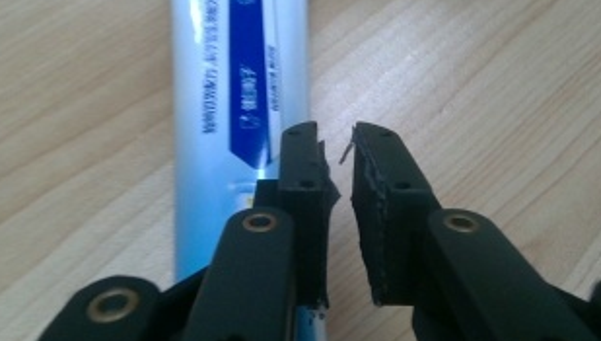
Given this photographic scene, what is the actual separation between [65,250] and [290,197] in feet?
0.298

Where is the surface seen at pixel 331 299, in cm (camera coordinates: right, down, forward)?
(1.0, 3.9, 13.0)

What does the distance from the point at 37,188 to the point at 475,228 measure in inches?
5.26

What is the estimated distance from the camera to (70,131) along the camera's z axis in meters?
0.145

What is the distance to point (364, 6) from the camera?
16.6 centimetres

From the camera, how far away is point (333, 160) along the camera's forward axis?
0.468ft

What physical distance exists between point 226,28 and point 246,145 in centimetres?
4.1

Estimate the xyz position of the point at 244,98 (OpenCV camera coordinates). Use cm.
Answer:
(-1.6, -2.1, 12.1)

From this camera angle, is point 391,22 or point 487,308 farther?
point 391,22

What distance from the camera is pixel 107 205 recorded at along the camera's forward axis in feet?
0.452

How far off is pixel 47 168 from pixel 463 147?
14.2cm

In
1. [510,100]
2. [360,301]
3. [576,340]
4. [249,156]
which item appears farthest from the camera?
[510,100]

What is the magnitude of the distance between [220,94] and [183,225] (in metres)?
0.041

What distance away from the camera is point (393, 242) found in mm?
82

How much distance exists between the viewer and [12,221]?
135 millimetres

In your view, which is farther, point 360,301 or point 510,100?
point 510,100

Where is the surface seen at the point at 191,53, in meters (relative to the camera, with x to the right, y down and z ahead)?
(-0.033, -0.036, 0.129)

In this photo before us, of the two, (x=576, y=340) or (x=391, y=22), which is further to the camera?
(x=391, y=22)

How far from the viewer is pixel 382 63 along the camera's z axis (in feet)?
0.518

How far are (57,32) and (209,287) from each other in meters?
0.141

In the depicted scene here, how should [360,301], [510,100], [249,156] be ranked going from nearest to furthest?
1. [249,156]
2. [360,301]
3. [510,100]

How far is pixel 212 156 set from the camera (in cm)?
11.8

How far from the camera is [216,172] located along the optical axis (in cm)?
10.8
